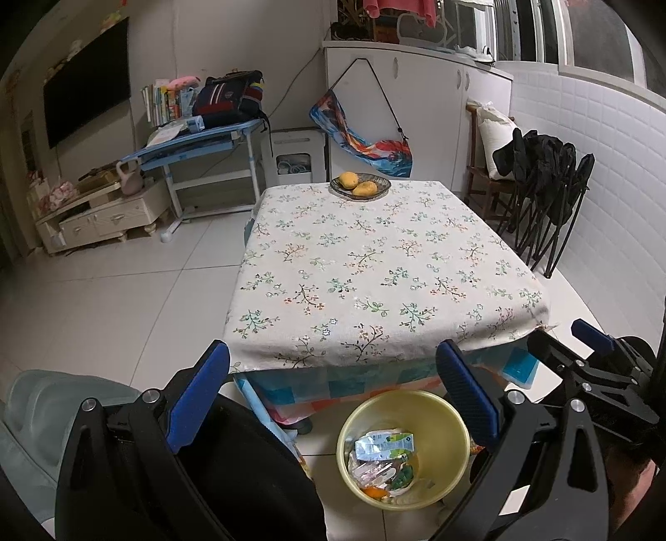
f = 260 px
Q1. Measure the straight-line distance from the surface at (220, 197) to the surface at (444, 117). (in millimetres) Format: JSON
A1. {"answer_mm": 1556}

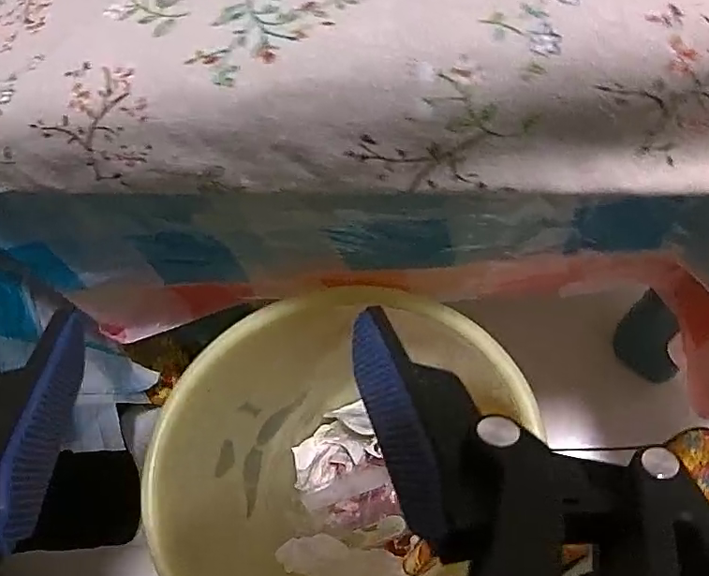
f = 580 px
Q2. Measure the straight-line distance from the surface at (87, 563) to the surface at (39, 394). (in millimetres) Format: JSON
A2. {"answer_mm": 551}

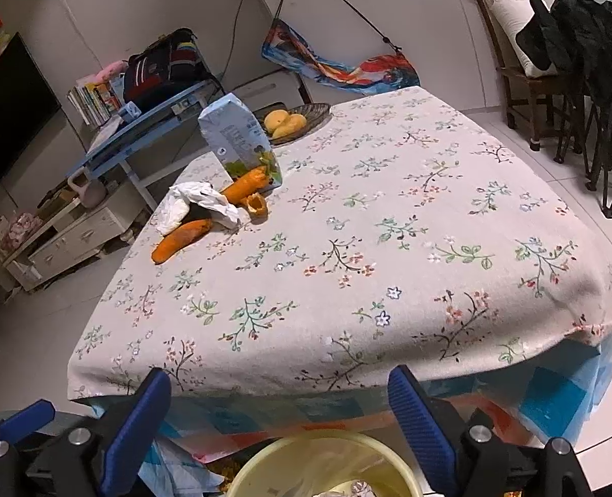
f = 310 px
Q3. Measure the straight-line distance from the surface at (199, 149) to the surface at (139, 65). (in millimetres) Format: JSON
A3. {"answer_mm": 594}

